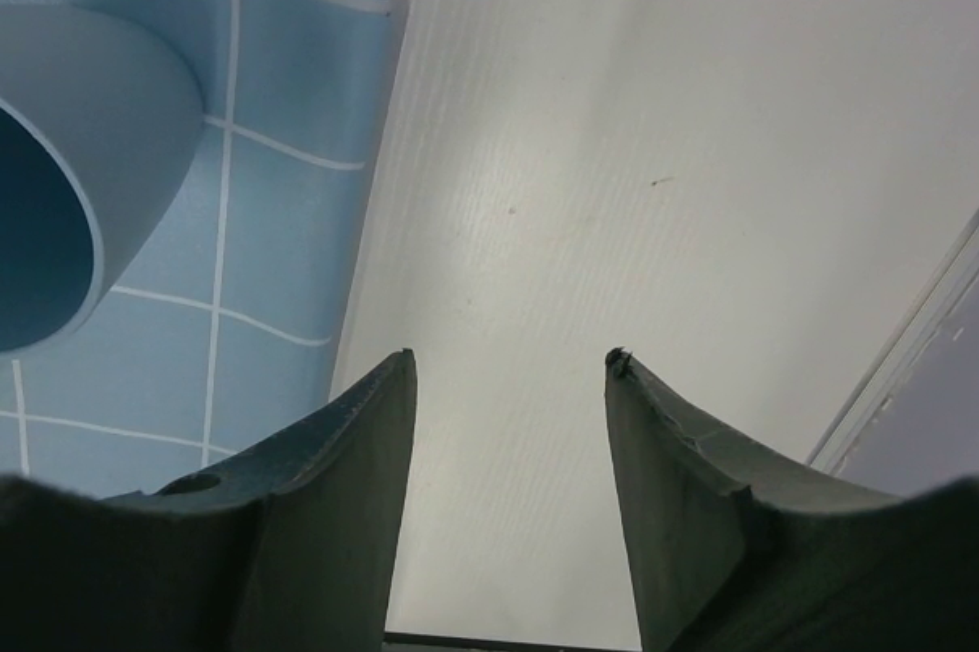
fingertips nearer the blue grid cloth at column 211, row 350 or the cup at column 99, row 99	the cup
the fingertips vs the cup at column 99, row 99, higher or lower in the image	lower
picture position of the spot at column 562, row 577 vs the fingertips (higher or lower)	lower
